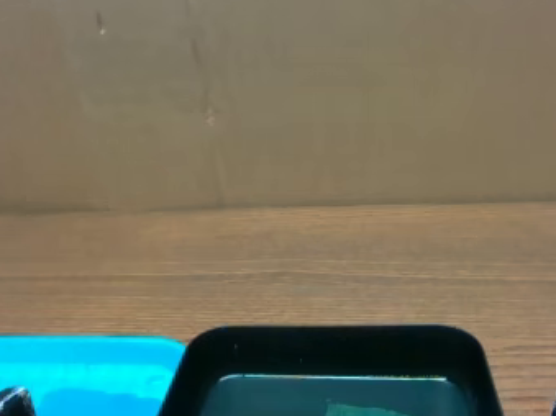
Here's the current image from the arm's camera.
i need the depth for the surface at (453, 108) 56.4 cm
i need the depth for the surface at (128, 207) 67.9 cm
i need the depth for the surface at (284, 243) 56.1 cm
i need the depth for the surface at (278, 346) 35.9 cm
